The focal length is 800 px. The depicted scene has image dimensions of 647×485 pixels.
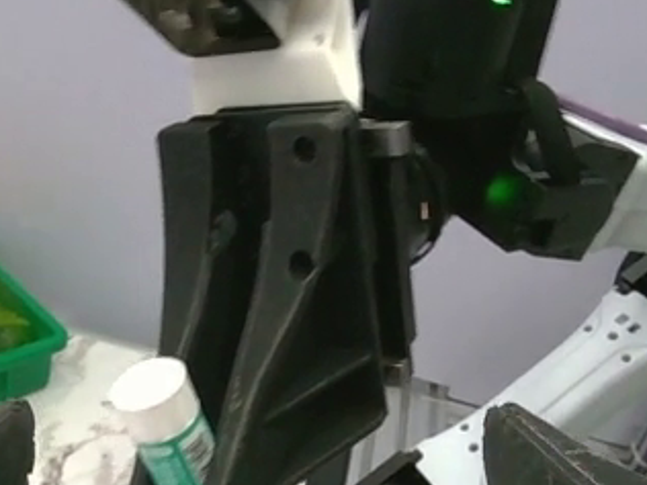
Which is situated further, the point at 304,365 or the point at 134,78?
the point at 134,78

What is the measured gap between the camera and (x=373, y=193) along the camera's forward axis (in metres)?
0.249

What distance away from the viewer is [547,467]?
0.112 meters

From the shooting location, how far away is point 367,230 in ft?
0.794

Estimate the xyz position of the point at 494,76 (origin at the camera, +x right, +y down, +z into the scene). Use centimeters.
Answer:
(6.4, -6.1, 30.9)

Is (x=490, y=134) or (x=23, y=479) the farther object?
(x=490, y=134)

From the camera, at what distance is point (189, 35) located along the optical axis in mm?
258

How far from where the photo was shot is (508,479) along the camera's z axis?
0.132 m

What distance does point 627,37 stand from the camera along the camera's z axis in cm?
66.3

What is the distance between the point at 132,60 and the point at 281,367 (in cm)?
57.5

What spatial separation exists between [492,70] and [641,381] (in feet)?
0.949

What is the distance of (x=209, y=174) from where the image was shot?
9.74 inches

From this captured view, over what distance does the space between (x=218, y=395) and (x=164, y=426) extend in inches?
2.02

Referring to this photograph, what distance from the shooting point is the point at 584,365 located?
0.515 metres

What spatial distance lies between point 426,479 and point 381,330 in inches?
11.19

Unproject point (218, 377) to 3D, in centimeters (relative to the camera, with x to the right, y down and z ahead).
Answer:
(-3.3, 4.3, 24.9)

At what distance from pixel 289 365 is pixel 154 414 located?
0.046 m

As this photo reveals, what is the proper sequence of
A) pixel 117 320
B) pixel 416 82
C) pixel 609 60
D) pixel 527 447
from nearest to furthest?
1. pixel 527 447
2. pixel 416 82
3. pixel 609 60
4. pixel 117 320

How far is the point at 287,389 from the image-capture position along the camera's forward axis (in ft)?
0.754

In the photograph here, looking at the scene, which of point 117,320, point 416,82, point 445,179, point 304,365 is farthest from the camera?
point 117,320

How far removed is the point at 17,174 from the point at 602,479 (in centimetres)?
79.3

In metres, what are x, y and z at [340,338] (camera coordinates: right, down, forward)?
(0.005, 0.031, 0.252)

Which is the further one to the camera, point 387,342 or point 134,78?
point 134,78
